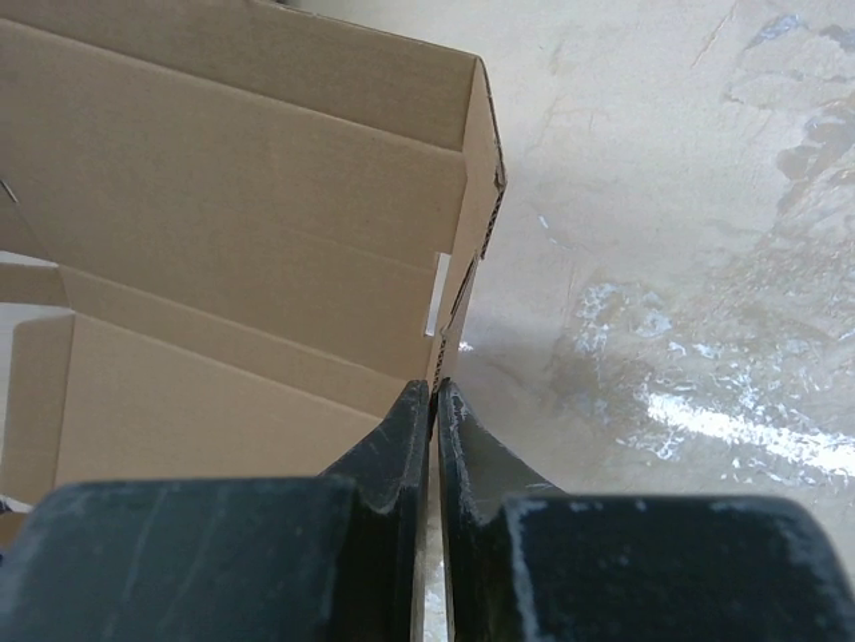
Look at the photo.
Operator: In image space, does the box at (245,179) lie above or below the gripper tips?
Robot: Above.
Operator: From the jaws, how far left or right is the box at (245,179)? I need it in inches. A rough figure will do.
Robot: Left by 3 in.
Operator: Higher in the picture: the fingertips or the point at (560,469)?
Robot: The fingertips.
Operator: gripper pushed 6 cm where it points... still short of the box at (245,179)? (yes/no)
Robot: Yes.
